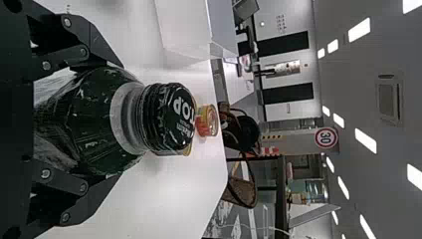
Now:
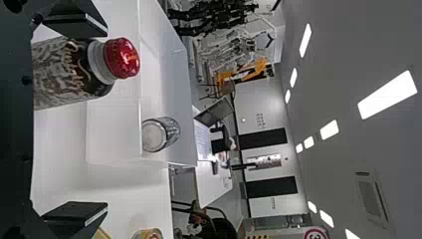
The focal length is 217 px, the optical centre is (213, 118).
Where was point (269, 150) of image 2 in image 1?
[288, 57]
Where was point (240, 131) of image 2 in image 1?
[258, 37]
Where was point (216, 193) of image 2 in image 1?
[240, 94]
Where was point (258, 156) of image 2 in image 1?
[276, 64]
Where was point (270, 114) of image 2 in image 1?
[293, 15]
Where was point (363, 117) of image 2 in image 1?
[405, 10]
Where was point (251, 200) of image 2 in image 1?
[267, 106]
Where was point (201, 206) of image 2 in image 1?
[230, 103]
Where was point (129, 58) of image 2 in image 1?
out of view
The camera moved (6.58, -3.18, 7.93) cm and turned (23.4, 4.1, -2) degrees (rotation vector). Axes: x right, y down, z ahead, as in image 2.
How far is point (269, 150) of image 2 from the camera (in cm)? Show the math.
Match in image 1: (288, 57)
Lens distortion: small
Corrected for the turn = (288, 57) rotated by (-23.4, -4.1, 2) degrees = (270, 150)
Shift in x = 270 - 269 = 1 px, too small to triangulate
Estimated depth ≈ 697.3 cm
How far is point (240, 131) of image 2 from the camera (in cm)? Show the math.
Match in image 1: (258, 37)
Lens distortion: small
Corrected for the turn = (258, 37) rotated by (-23.4, -4.1, 2) degrees = (241, 131)
Shift in x = 241 - 240 = 1 px, too small to triangulate
Estimated depth ≈ 713.8 cm
